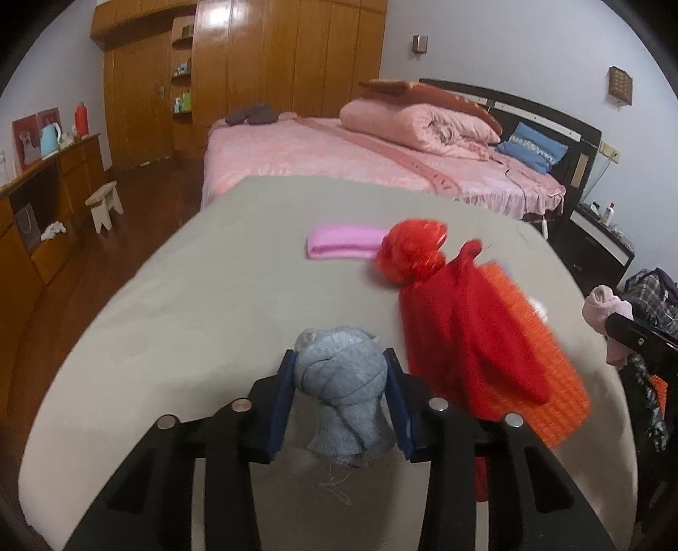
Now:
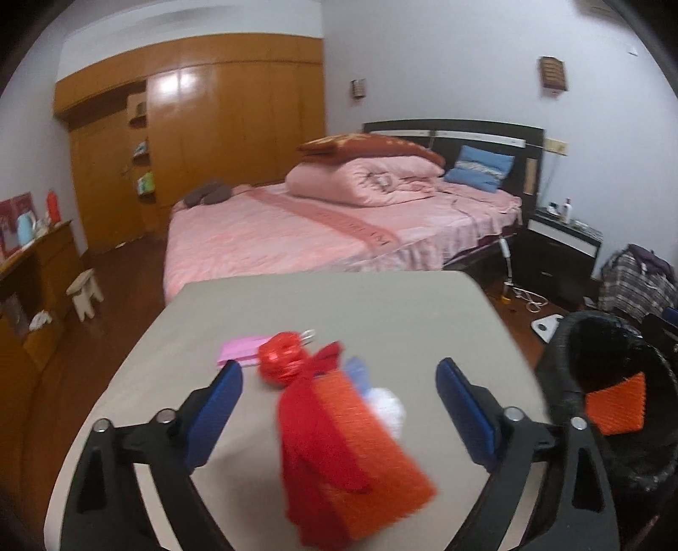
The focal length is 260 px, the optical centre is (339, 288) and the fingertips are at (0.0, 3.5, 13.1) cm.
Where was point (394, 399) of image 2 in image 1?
[545, 308]
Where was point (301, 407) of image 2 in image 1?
[468, 294]
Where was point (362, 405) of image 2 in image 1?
[528, 303]
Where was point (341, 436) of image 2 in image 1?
[521, 332]
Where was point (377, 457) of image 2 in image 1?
[552, 363]
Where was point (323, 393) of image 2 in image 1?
[492, 281]
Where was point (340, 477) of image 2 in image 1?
[525, 379]
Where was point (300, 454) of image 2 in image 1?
[472, 348]
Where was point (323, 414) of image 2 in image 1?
[497, 304]
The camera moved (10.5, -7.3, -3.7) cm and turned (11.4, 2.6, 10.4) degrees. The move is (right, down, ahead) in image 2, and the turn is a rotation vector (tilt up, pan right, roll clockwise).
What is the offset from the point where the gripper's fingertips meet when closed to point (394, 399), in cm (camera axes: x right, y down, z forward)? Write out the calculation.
In image 1: (545, 308)
Lens distortion: too large to triangulate
Depth by eye ≈ 19.3 cm
Right of the camera ≈ 4.5 cm
Down from the camera ≈ 9.0 cm
From the fingertips = (right, down, depth) - fingertips = (4.5, 9.0, 19.3) - (0.0, 3.5, 13.1) = (4.5, 5.5, 6.2) cm
Between the fingers? no
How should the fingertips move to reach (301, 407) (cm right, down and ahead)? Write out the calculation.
In image 1: (468, 294)
Lens distortion: too large to triangulate
Depth by eye ≈ 17.9 cm
Right of the camera ≈ -2.8 cm
Down from the camera ≈ 8.9 cm
From the fingertips = (right, down, depth) - fingertips = (-2.8, 8.9, 17.9) - (0.0, 3.5, 13.1) = (-2.8, 5.4, 4.8) cm
Between the fingers? no
